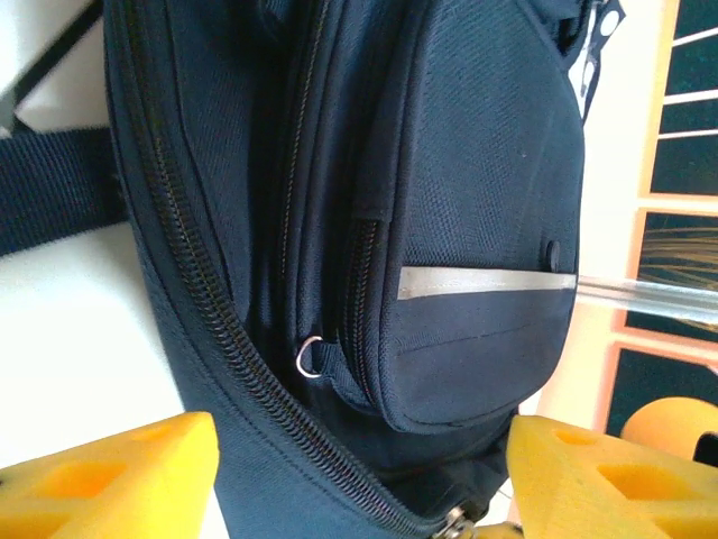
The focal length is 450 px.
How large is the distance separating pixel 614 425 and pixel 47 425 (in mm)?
847

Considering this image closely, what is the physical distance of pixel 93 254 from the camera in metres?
0.119

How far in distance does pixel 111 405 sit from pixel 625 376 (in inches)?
33.88

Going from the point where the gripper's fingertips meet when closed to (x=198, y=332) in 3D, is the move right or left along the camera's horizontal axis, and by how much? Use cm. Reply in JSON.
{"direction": "left", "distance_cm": 3.9}

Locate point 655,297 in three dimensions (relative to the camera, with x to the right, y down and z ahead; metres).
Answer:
(0.546, 0.045, 0.803)

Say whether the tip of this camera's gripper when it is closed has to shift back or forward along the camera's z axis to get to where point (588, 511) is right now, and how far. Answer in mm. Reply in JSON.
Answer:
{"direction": "back", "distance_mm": 31}

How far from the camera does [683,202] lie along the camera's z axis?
0.612m

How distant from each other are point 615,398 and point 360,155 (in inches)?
32.37

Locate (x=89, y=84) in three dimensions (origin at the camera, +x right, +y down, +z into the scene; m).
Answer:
(-0.068, -0.047, 0.111)

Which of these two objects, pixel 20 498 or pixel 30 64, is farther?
pixel 30 64

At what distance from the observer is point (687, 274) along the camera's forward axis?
0.742m

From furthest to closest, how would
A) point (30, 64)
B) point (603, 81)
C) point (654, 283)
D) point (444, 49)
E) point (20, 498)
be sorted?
1. point (654, 283)
2. point (603, 81)
3. point (444, 49)
4. point (30, 64)
5. point (20, 498)

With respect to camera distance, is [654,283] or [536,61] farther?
[654,283]

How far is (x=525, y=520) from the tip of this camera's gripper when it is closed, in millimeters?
35

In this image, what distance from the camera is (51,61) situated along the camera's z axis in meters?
0.103

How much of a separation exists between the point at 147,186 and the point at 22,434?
0.072 m

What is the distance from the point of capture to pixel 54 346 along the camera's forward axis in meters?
0.114

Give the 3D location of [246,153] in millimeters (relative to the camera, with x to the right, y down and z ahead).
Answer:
(-32, -34, 127)

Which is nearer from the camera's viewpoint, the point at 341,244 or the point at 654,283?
the point at 341,244

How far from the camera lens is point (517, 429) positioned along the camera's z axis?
8.8 centimetres

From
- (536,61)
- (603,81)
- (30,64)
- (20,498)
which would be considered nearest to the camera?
(20,498)

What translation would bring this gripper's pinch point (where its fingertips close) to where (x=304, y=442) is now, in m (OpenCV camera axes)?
(-0.015, 0.010, 0.022)

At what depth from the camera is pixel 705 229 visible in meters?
0.641

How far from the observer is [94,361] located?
0.403ft

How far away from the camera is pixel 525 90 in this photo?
18.0cm

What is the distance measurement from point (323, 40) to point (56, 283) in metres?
0.093

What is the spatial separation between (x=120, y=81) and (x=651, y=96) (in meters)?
0.574
